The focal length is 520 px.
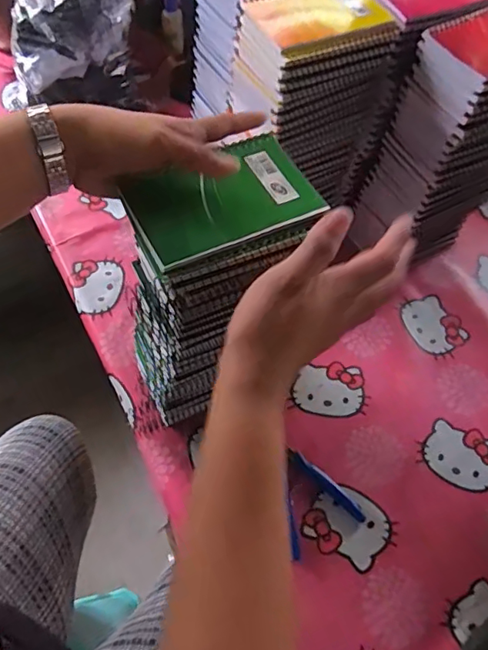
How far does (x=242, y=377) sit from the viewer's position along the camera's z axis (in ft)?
1.058

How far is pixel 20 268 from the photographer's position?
3.876 feet

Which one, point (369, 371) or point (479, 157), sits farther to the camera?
point (369, 371)

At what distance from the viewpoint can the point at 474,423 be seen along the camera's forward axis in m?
0.622

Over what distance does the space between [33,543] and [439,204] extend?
0.594m

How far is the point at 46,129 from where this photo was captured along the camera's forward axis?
1.116 ft

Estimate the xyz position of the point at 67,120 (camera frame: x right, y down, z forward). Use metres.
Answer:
(-0.120, -0.138, 0.343)

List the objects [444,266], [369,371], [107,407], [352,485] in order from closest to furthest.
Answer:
[352,485]
[369,371]
[444,266]
[107,407]

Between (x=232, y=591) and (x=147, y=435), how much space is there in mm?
280

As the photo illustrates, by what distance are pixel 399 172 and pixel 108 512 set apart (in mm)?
1021

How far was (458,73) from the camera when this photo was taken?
502mm

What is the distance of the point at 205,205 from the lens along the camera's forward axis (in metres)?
0.369

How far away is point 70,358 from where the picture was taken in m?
1.322

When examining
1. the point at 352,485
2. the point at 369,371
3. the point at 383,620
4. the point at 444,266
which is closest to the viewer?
the point at 383,620

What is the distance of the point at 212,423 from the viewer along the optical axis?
1.089 feet

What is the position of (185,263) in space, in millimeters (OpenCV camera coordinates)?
(-40, -41, 344)

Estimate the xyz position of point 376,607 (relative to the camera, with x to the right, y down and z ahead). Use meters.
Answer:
(0.124, 0.268, 0.513)

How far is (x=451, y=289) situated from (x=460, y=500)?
274mm

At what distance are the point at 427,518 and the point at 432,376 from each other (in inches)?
6.67

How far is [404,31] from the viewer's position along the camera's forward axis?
526 millimetres

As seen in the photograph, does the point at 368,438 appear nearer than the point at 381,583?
No

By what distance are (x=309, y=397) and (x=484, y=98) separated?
34.6 centimetres

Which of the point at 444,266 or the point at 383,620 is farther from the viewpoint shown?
the point at 444,266
